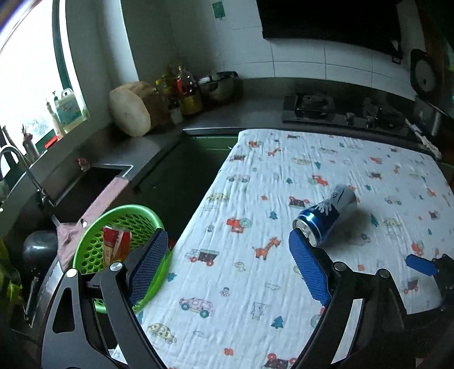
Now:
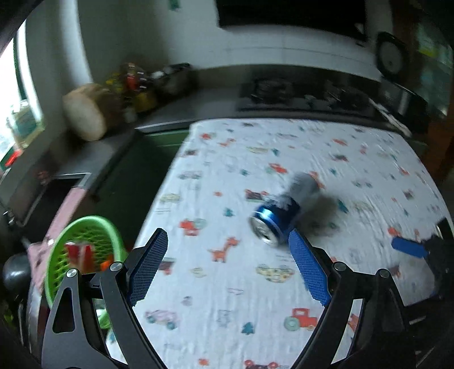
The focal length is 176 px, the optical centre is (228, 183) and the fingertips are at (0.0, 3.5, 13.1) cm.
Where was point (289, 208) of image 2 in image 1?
[329, 214]
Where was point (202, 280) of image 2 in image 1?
[242, 273]
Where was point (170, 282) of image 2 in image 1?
[211, 273]
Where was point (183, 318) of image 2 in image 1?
[218, 308]
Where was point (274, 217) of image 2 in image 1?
[316, 221]
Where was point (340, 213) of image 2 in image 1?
[372, 226]
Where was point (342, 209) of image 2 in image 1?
[373, 223]
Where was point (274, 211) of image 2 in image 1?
[316, 215]
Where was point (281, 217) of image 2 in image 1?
[322, 221]
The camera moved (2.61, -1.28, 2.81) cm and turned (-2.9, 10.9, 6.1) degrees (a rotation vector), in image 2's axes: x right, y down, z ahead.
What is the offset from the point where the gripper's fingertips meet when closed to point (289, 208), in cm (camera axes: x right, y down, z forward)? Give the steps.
In image 1: (329, 214)
Lens distortion: too large to triangulate
Depth by eye ≈ 20.9 cm
Right of the camera ≈ 7.6 cm
Down from the camera ≈ 3.2 cm
Offset = (right, down, depth) - fingertips = (7.6, 3.2, 20.9) - (0.0, 3.5, 13.1) = (7.6, -0.3, 7.8) cm
Between the fingers? no
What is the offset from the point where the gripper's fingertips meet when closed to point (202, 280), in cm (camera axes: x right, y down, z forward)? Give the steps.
In image 1: (242, 273)
Lens distortion: too large to triangulate
Depth by eye ≈ 21.8 cm
Right of the camera ≈ -3.7 cm
Down from the camera ≈ 13.6 cm
Offset = (right, down, depth) - fingertips = (-3.7, 13.6, 21.8) - (0.0, 3.5, 13.1) = (-3.7, 10.1, 8.7) cm
Between the fingers? no
